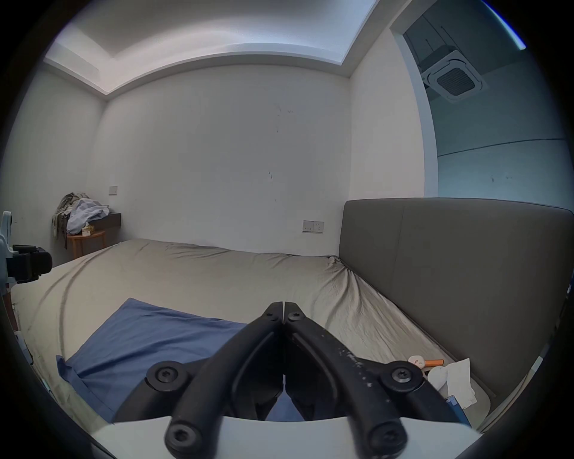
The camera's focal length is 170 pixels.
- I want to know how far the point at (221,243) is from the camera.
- Approximately 53.9 inches.
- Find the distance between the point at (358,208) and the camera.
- Estimated at 42.7 inches.
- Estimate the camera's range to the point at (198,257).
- It's 43.0 inches away.
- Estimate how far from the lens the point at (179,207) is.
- I'd estimate 51.0 inches.
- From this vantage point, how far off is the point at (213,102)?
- The depth is 46.6 inches.
